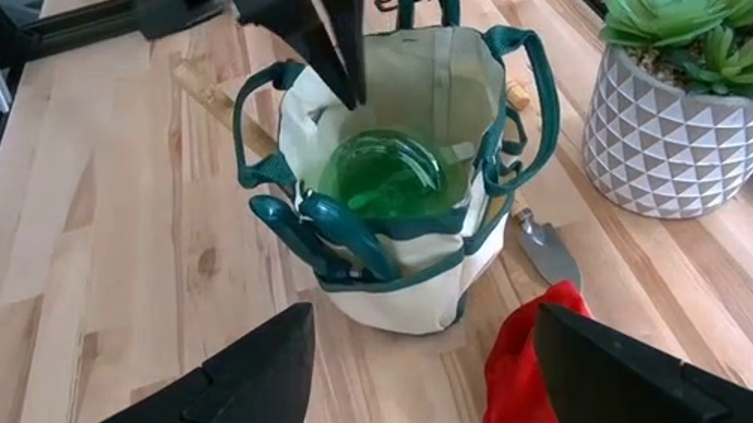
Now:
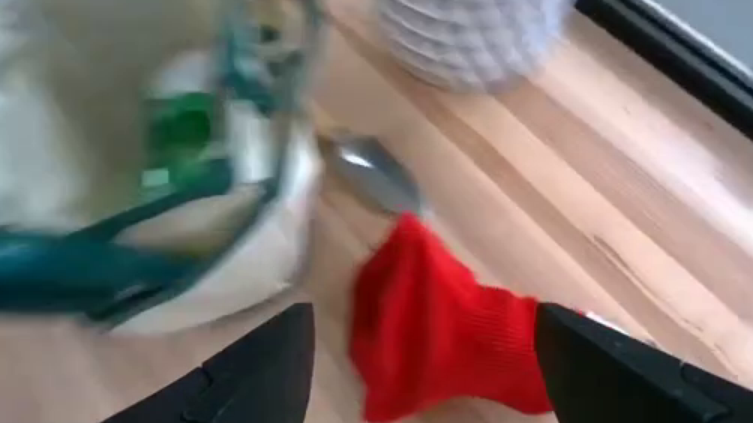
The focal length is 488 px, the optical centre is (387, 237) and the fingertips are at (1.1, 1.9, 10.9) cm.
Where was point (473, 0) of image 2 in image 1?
[670, 144]
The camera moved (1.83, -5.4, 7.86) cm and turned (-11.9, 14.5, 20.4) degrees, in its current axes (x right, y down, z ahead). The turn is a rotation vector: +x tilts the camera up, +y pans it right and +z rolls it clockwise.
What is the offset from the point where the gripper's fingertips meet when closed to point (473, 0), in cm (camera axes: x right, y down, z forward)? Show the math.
Match in image 1: (670, 144)
Lens distortion: small
Corrected for the turn = (670, 144) rotated by (11.9, -14.5, -20.4) degrees = (476, -23)
Parallax in y = -23 - 0 = -23 px
Pixels from centre = -23 - 237 = -260 px
Depth = (focal length * move down - pixels from centre * move ahead) / parallax = (488 * (-5.4) - (-260) * 7.86) / (-23) = (-2635.2 - (-2043.6)) / (-23) = -591.6 / (-23) = 25.7 cm
Right of the camera = (x - centre x) * depth / focal length = (473 - 387) * 25.7 / 488 = 4.5 cm
Down from the camera = (y - centre y) * depth / focal length = (0 - 237) * 25.7 / 488 = -12.5 cm
From the fingertips = (right, down, depth) - fingertips = (4.5, -12.5, 25.7) - (1.1, 1.9, 10.9) = (3.4, -14.4, 14.8) cm
Would closing now pinch that exact spot? no
